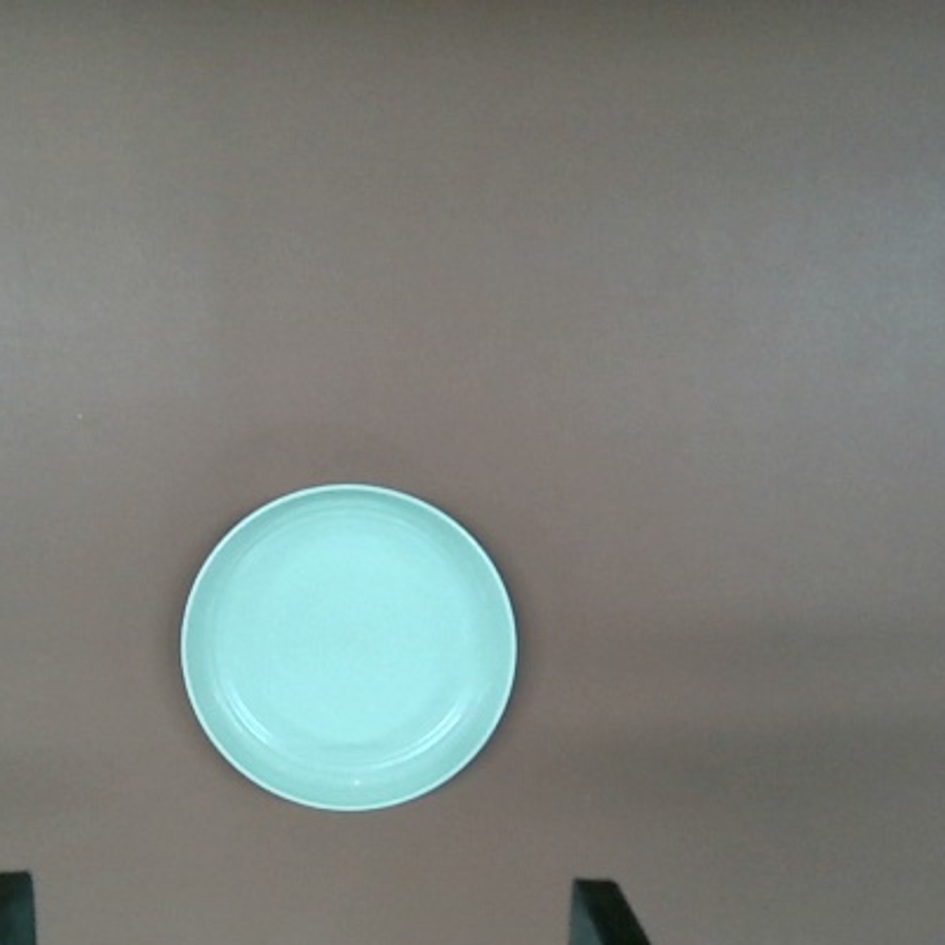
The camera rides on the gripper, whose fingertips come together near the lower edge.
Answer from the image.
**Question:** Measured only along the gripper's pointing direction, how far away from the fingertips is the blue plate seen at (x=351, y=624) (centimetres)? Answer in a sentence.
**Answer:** Moving straight along its axis, the tool tip reaches the level of the blue plate seen at (x=351, y=624) after 39.4 centimetres.

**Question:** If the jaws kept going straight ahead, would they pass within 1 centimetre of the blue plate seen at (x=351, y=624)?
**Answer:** no

